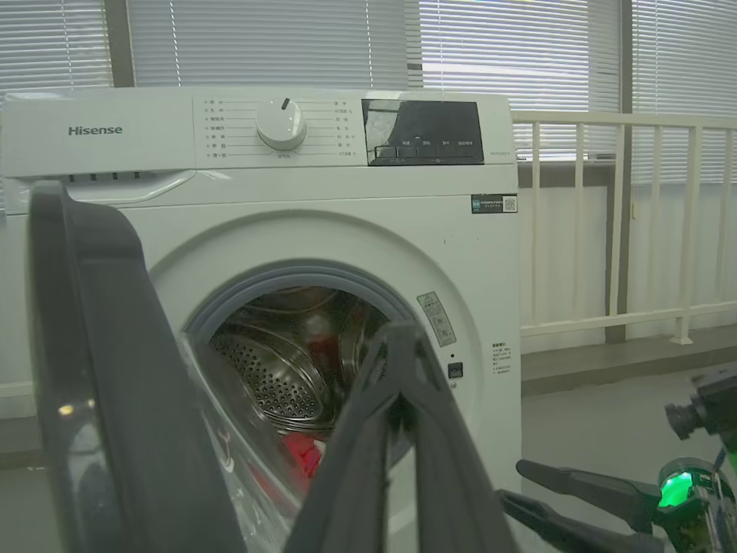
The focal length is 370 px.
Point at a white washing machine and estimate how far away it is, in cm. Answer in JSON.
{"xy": [322, 200], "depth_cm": 45.1}
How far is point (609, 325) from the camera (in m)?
1.70
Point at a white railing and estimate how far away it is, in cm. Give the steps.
Pixel: (550, 327)
Endpoints: (702, 314), (708, 117)
Size in the image = sqrt((708 - 702)^2 + (314 - 117)^2) = 197 px
True size: about 90.5 cm
Depth = focal length * true size / size in the image = 370 * 90.5 / 197 = 170.0 cm
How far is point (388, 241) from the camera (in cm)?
48.8
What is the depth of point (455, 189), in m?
0.48
